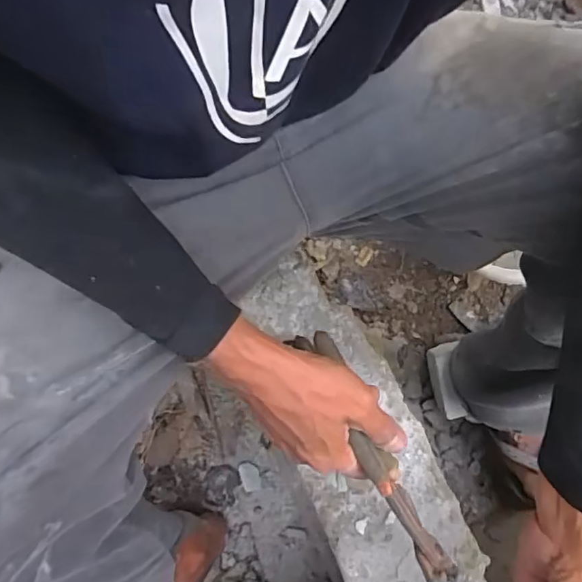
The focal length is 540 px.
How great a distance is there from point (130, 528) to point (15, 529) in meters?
0.180

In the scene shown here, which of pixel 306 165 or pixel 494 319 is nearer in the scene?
pixel 306 165

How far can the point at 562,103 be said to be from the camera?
32.8 centimetres

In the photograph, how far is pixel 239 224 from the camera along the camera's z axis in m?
0.414

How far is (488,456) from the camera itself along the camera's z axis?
2.551ft

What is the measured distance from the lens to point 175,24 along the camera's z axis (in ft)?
0.878

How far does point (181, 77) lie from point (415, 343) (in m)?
0.643

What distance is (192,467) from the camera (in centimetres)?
84.5

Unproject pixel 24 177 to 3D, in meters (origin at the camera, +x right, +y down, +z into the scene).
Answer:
(-0.144, -0.061, 0.333)

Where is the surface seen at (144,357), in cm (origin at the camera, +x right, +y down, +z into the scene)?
(-10.0, 4.9, 40.0)

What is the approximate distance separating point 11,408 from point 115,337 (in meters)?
0.075

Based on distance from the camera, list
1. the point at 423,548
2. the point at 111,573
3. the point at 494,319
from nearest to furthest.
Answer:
the point at 423,548
the point at 111,573
the point at 494,319

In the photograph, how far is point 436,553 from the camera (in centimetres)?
38.9

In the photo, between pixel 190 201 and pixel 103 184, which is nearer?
pixel 103 184

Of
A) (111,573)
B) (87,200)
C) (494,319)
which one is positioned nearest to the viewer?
(87,200)

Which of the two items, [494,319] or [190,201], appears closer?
[190,201]

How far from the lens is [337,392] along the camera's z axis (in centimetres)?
36.7

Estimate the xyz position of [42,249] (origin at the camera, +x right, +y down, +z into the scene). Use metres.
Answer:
(-0.144, -0.023, 0.353)

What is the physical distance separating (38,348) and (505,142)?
344 millimetres

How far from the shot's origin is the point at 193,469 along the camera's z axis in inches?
33.26

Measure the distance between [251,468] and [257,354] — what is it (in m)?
0.503

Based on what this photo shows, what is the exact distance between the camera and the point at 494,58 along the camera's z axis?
1.196 feet

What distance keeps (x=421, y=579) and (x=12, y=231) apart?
437mm
